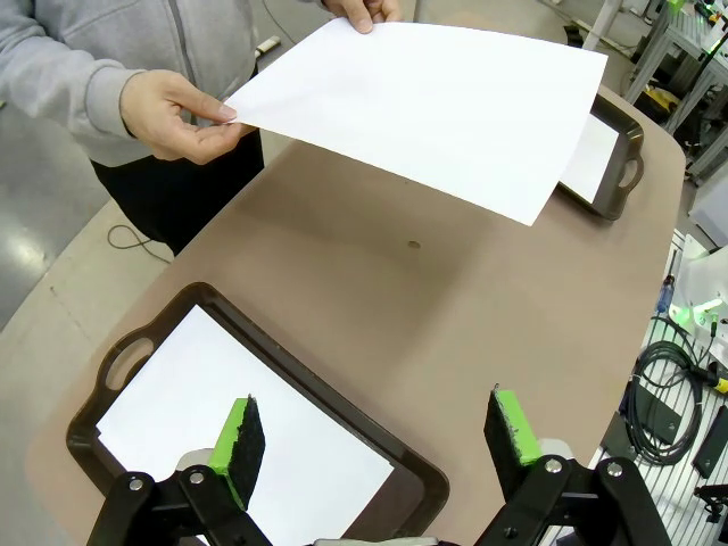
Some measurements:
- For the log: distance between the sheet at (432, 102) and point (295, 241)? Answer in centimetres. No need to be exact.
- 30 centimetres.
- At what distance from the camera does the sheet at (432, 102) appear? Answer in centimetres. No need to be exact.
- 27 centimetres.
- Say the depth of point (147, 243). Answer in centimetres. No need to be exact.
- 152 centimetres.
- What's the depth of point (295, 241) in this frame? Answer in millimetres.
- 529 millimetres.
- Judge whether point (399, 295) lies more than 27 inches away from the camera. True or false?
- False.
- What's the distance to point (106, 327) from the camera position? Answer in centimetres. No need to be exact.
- 139 centimetres.
